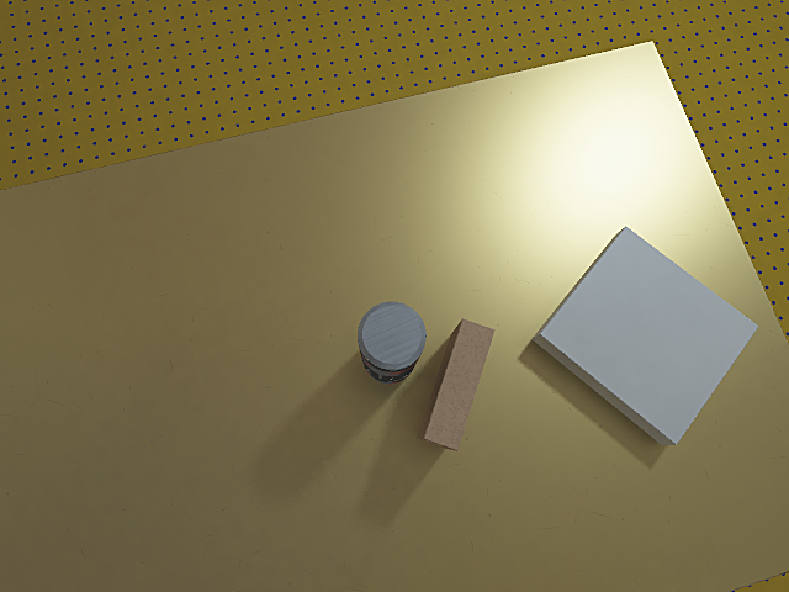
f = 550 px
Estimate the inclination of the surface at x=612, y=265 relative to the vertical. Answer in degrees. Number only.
90
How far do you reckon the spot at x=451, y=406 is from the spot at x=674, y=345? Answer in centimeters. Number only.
23.8
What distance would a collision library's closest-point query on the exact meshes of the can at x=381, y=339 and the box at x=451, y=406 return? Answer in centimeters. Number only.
2.4
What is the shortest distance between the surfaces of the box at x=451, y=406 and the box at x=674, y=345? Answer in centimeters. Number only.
5.4
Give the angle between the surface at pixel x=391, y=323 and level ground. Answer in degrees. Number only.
0
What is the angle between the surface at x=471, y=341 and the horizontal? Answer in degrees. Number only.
0
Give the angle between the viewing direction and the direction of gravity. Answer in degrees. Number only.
14
